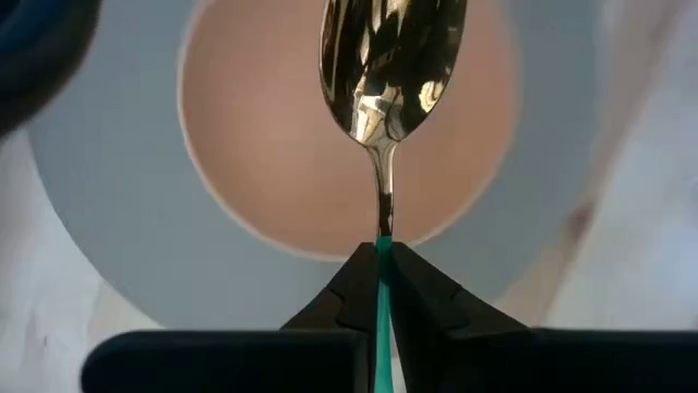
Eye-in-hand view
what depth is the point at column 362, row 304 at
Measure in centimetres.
6.8 centimetres
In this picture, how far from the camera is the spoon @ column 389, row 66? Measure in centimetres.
10.3 centimetres
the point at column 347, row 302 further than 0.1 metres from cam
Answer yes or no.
No
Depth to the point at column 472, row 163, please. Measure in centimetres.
16.0 centimetres
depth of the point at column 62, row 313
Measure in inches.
10.0 inches
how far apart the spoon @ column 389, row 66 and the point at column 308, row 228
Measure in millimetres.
93 millimetres
